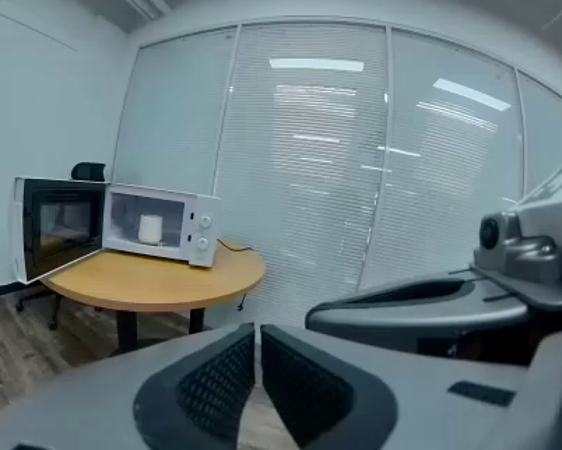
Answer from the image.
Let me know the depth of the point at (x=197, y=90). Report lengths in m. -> 1.419 metres
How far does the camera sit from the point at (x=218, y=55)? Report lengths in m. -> 1.368 metres
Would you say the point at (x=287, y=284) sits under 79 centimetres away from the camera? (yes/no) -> no
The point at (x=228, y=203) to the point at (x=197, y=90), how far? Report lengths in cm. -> 97.3 centimetres
